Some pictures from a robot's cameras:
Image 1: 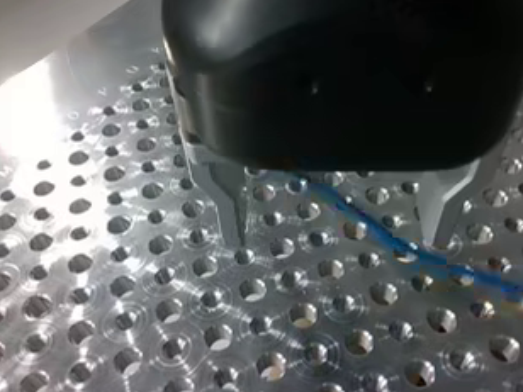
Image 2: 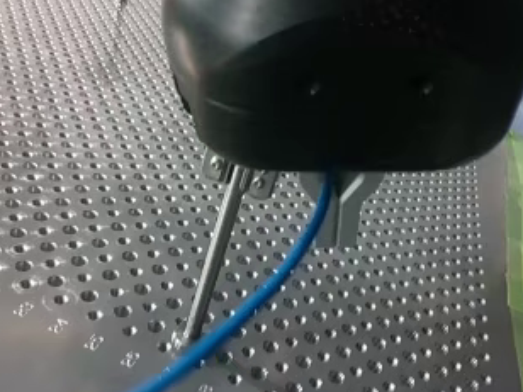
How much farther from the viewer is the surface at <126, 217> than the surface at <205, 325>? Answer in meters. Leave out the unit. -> 0.060
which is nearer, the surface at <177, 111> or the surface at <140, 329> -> surface at <140, 329>
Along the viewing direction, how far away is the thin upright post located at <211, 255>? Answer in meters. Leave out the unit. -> 0.240
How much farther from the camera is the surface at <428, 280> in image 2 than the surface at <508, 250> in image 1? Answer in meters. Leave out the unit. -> 0.202
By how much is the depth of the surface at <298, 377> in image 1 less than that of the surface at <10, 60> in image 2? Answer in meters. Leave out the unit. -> 0.335
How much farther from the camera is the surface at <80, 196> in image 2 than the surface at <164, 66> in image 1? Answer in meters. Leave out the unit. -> 0.082
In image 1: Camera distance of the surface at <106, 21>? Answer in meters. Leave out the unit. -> 0.302
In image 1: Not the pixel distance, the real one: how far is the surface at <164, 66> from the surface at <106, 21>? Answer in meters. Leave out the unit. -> 0.058
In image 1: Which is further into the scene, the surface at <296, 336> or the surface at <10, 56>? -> surface at <10, 56>
